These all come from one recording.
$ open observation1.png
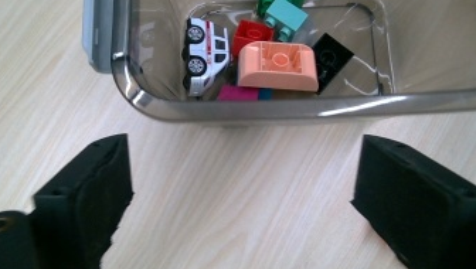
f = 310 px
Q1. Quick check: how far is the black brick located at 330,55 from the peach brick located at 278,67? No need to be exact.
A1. Around 6 cm.

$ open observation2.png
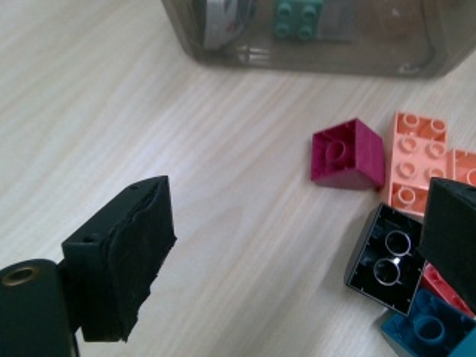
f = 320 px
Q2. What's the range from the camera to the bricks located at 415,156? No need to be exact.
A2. Around 18 cm.

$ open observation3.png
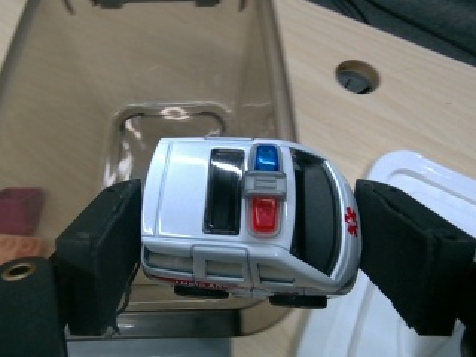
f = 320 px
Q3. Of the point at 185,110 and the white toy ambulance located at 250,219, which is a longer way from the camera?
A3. The point at 185,110.

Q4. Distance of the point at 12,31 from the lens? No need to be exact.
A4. Around 37 cm.

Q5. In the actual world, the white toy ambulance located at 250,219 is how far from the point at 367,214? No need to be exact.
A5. Around 3 cm.

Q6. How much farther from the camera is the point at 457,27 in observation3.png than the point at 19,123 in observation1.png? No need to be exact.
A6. 101 cm.

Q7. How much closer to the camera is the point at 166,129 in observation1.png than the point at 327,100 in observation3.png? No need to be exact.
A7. 6 cm.

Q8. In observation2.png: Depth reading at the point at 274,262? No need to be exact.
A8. Around 18 cm.

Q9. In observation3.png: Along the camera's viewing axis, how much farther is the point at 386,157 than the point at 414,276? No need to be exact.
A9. Around 24 cm.

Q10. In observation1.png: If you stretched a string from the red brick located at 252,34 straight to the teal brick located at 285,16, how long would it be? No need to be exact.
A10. Around 3 cm.

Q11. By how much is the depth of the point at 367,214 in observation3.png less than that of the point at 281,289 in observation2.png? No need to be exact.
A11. 9 cm.

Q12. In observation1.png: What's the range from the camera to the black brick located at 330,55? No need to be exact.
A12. Around 27 cm.

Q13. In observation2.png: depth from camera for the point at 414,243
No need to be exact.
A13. Around 16 cm.

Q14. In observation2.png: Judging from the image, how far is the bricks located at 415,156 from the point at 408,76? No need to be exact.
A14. Around 7 cm.

